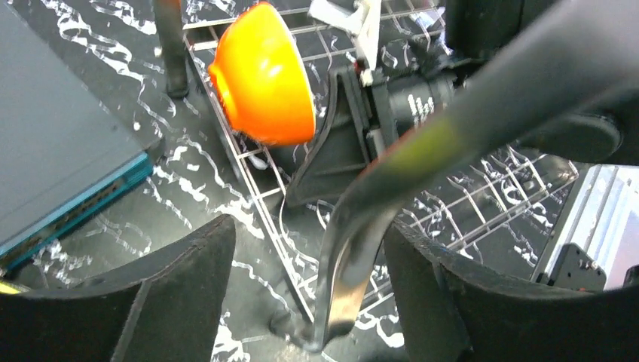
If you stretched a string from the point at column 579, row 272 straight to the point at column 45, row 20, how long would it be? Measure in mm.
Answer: 692
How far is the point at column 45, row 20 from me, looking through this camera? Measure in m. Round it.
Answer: 0.32
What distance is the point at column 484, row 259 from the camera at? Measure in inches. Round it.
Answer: 16
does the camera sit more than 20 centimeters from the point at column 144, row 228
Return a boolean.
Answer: true
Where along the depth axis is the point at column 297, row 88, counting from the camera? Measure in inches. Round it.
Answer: 9
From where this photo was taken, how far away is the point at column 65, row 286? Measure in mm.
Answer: 261
